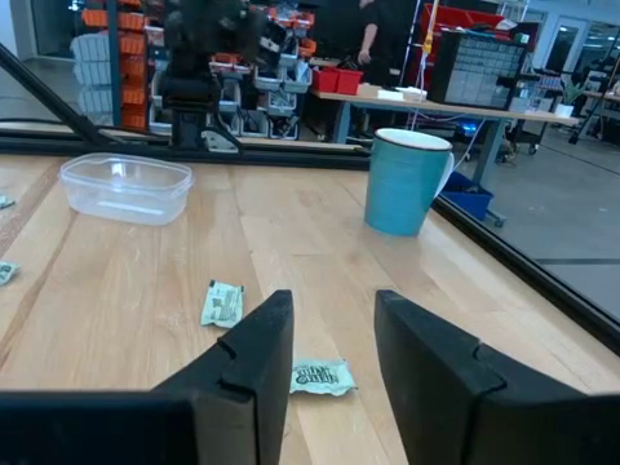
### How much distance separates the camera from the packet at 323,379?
29.8 cm

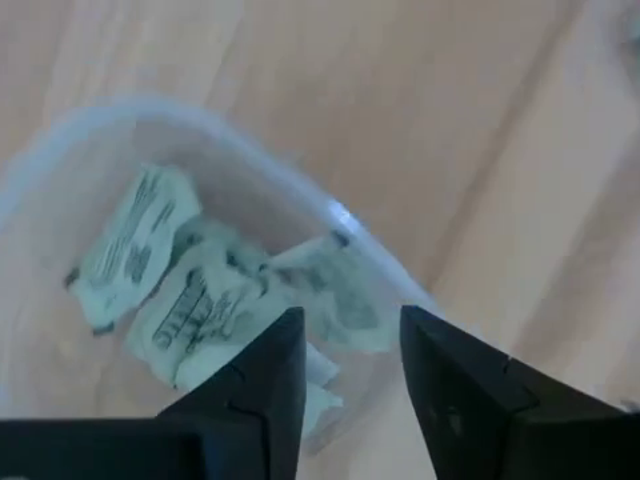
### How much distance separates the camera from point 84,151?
13.0 cm

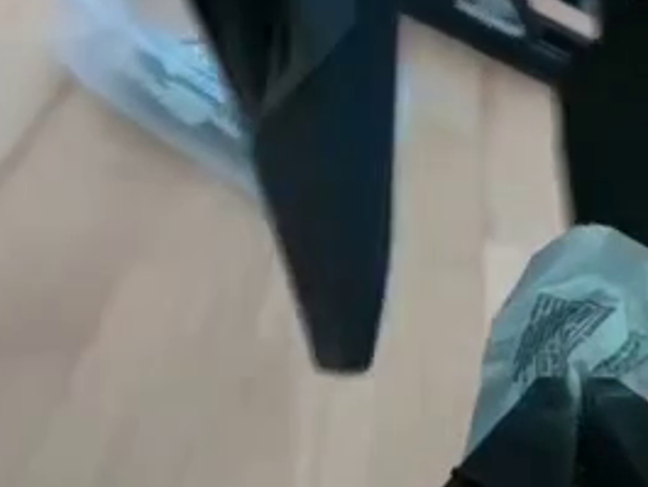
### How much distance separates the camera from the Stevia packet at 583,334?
11.1 cm

